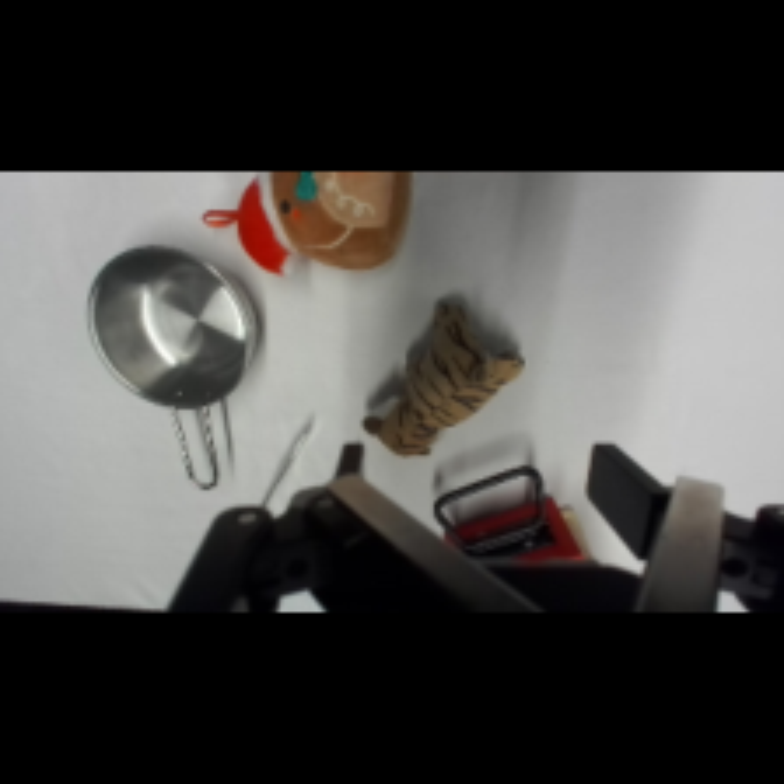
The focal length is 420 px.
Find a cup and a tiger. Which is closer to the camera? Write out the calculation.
Cup: at (173, 327), depth ~ 39.0 cm
Tiger: at (446, 376), depth ~ 34.1 cm
Compare the depths: 34.1 < 39.0
Closer to the camera: tiger
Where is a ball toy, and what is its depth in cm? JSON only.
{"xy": [341, 215], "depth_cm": 30.5}
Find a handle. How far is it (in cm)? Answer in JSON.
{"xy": [498, 512], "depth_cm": 45.0}
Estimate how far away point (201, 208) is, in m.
0.36
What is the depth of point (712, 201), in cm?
34.4
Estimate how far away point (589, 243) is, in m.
0.36
